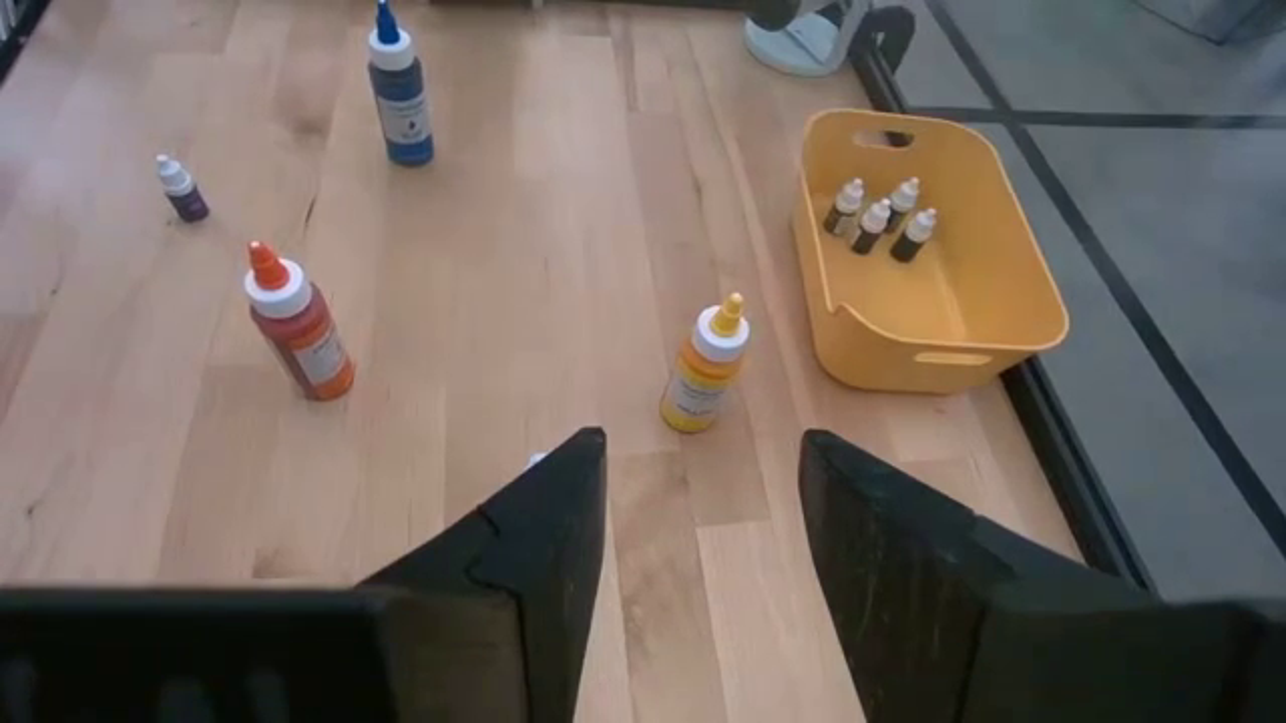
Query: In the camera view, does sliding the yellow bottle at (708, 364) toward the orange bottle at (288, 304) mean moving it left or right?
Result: Left.
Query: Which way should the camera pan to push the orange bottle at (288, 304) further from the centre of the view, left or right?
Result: Right.
